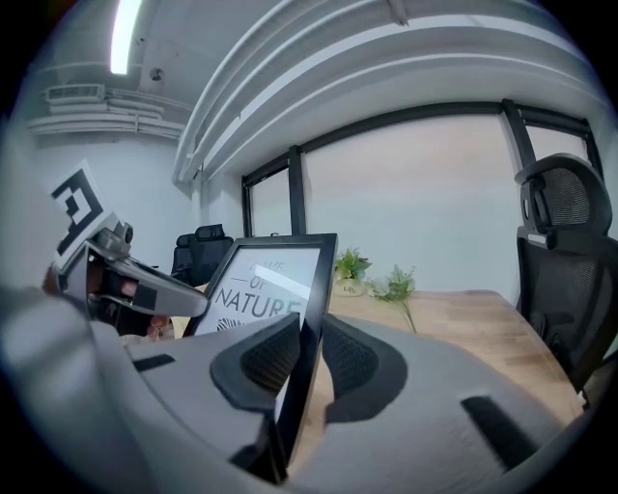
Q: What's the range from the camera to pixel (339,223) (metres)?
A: 1.09 m
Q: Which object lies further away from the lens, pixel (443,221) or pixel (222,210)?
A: pixel (222,210)
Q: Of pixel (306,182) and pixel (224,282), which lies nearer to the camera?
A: pixel (224,282)
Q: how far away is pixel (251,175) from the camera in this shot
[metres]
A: 1.63 m
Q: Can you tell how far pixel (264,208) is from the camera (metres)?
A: 1.60 m
